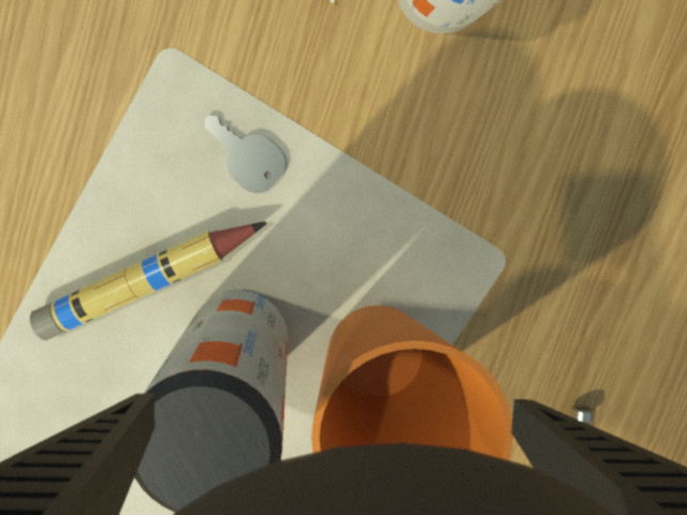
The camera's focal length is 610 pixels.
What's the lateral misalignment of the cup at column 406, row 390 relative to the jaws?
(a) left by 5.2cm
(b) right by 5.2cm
b
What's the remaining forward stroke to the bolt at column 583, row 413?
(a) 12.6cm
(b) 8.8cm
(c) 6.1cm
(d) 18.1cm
d
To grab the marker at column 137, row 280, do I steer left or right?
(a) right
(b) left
b
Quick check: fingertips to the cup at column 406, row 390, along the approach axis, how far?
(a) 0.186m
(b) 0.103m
a
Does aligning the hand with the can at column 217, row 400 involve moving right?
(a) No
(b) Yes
a
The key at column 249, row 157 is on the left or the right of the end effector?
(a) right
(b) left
b
